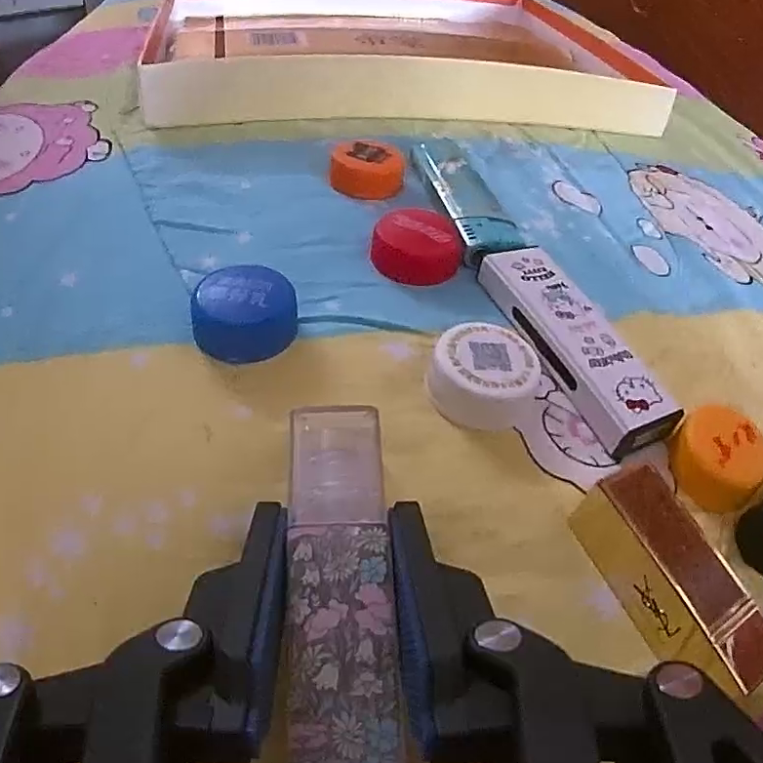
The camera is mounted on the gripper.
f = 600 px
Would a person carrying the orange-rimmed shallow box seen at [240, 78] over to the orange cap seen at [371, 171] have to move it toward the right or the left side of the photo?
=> right
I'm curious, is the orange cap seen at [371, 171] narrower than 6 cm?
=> yes
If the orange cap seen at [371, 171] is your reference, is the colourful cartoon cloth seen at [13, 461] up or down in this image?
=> down
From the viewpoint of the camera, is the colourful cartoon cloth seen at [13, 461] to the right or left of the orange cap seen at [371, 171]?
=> left
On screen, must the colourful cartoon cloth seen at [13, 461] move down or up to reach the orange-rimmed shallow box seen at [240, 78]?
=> up
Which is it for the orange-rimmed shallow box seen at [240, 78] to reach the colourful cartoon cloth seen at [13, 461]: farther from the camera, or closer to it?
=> closer
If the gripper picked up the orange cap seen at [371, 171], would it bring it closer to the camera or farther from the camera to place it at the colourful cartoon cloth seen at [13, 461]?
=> closer
